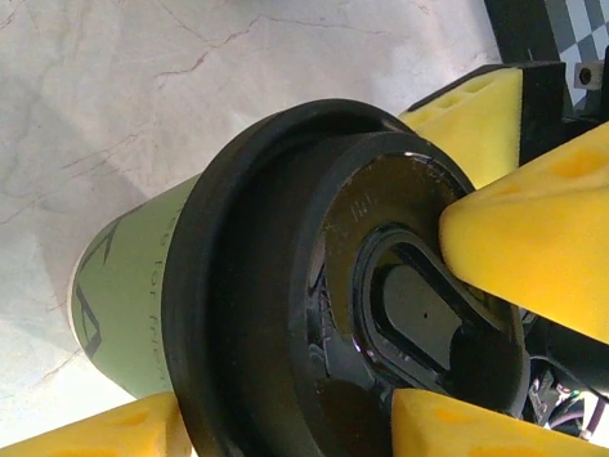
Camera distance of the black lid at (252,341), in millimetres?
79 millimetres.
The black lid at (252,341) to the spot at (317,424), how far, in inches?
0.6 inches.
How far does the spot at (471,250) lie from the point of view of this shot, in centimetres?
10.6 centimetres.
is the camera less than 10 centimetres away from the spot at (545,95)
No.
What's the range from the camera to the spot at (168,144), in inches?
7.8 inches.
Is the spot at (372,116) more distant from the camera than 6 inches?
No.
